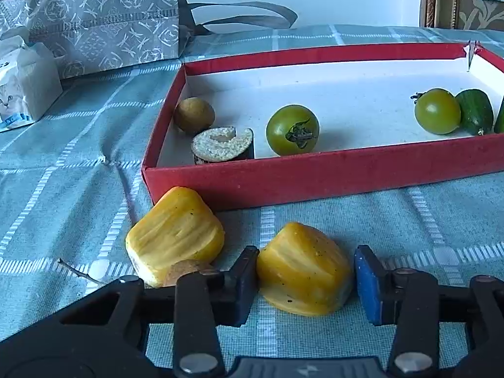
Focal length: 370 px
The estimated width of the yellow fruit chunk at (304, 270) is 4 cm.
The nearer to the camera, of the yellow fruit chunk at (304, 270) and the tablecloth at (458, 233), is the yellow fruit chunk.
As the crow flies, the tablecloth at (458, 233) to the yellow fruit chunk at (304, 270) is 10 cm.
